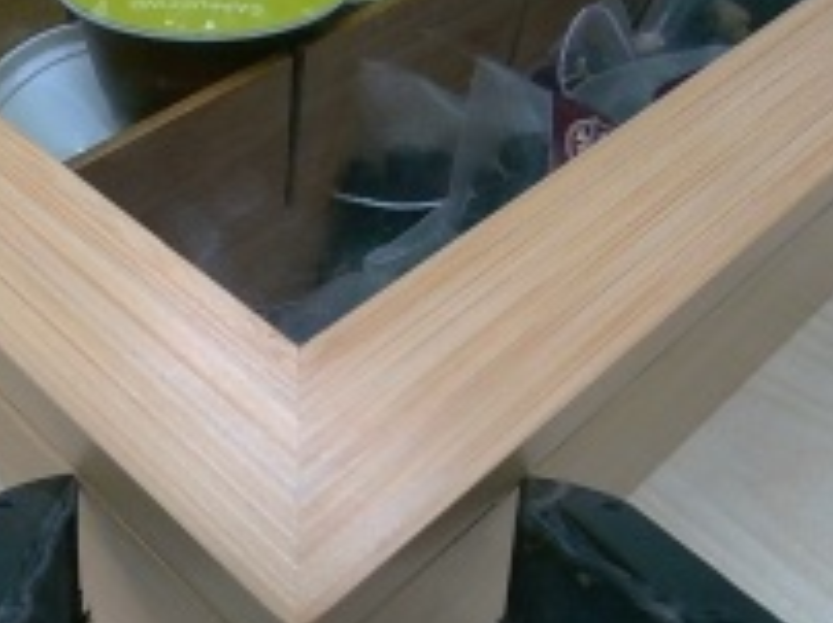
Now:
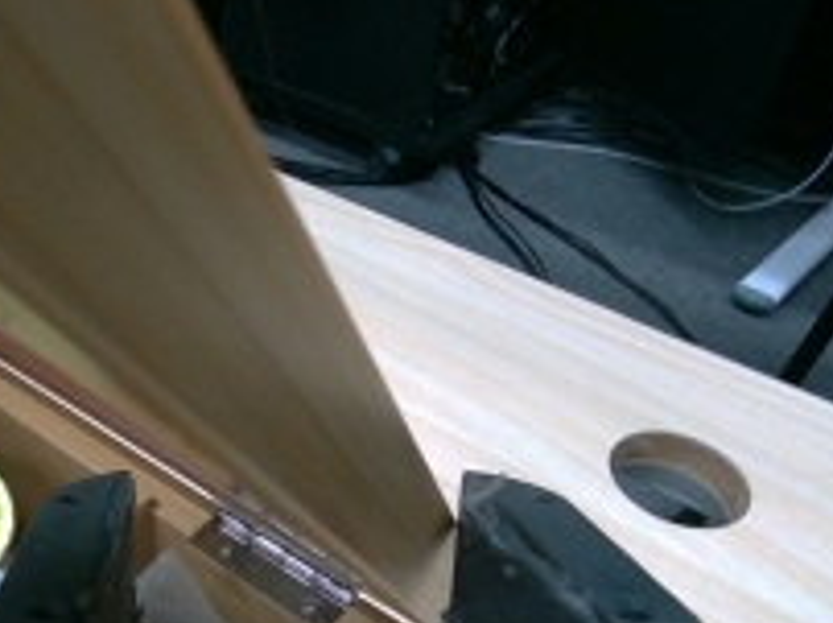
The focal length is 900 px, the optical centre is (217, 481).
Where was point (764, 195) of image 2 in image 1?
out of view
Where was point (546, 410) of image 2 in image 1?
out of view
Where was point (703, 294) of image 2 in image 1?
out of view
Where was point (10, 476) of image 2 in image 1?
out of view
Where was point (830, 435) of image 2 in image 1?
out of view
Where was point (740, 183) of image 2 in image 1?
out of view
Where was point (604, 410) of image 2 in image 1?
out of view
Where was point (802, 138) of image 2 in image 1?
out of view
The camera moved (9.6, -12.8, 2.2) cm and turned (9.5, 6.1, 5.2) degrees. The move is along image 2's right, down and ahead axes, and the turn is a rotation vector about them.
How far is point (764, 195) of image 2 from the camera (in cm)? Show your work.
Match in image 1: out of view, so can't triangulate
Estimated depth ≈ 175.5 cm
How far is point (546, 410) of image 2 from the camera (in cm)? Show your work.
Match in image 1: out of view, so can't triangulate
Estimated depth ≈ 35.7 cm
